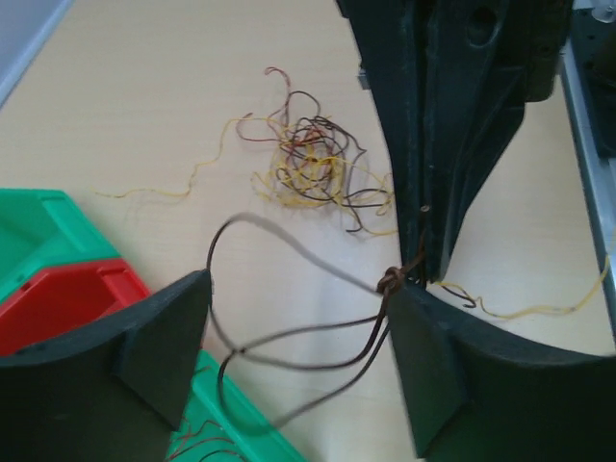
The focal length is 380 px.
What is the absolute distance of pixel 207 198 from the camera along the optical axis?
389mm

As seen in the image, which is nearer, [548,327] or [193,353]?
[193,353]

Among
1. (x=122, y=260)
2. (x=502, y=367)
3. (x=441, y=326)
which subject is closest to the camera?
(x=502, y=367)

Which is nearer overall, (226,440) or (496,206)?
(226,440)

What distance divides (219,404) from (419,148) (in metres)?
0.220

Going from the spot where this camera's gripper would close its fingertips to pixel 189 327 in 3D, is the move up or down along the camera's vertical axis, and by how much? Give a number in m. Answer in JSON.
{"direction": "down", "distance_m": 0.018}

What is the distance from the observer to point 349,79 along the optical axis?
0.433 m

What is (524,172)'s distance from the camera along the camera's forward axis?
1.127 feet

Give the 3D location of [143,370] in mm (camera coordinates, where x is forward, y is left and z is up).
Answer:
(102, 45, -36)

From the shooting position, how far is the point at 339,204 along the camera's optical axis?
0.360m

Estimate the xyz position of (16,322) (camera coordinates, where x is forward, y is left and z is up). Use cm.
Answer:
(28.4, 22.4, -6.6)

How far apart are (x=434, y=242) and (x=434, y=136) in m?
0.036

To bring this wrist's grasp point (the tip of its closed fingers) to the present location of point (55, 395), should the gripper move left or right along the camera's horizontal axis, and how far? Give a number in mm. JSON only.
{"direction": "left", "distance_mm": 41}

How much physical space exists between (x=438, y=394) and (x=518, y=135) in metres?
0.341

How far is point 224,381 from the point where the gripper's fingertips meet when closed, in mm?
162

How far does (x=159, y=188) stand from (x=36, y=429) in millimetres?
371

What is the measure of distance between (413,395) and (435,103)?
0.090m

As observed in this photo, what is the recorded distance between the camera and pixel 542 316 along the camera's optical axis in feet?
0.937

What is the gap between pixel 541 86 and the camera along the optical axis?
124 mm

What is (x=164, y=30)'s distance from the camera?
540 mm

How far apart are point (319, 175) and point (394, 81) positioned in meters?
0.266

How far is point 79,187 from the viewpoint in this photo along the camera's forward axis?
42.7cm

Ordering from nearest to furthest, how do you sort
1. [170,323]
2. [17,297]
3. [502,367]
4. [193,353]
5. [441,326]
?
[502,367] < [441,326] < [170,323] < [193,353] < [17,297]

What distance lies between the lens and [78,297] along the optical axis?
31.3 cm

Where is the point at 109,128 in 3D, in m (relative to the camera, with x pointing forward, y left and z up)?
(0.464, 0.250, 0.134)

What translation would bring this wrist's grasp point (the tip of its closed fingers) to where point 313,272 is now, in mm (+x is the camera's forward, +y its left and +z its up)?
(183, -8, -16)

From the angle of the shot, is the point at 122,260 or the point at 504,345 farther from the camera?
the point at 122,260
